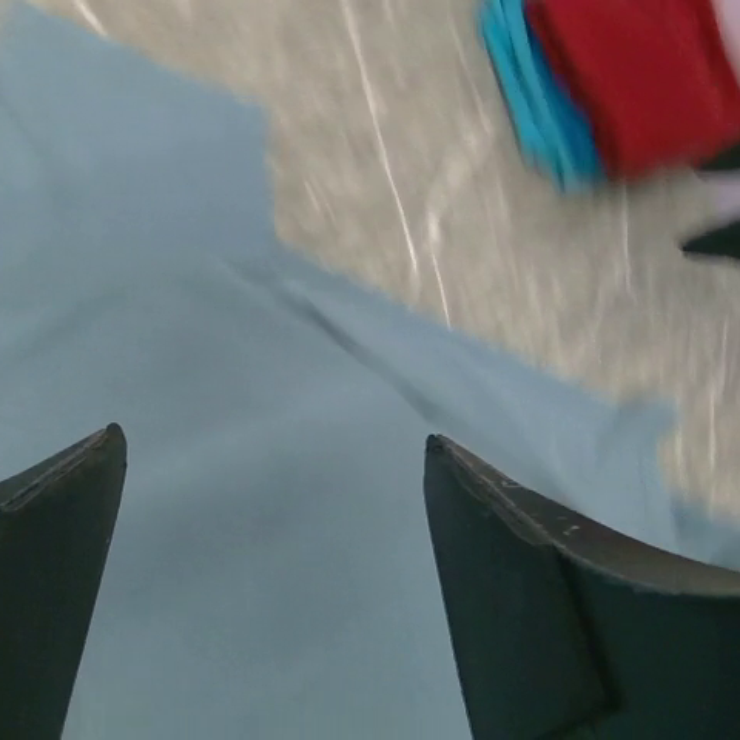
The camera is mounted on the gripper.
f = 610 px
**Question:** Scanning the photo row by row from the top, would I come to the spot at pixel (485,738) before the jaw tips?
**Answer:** No.

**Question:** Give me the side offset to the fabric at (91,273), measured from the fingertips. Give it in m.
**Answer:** I'd say 0.126 metres left.

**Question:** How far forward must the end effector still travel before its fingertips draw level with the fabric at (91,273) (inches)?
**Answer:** 8.1 inches.

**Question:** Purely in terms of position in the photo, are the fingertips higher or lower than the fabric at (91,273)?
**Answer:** In the photo, the fingertips appear lower than the fabric at (91,273).

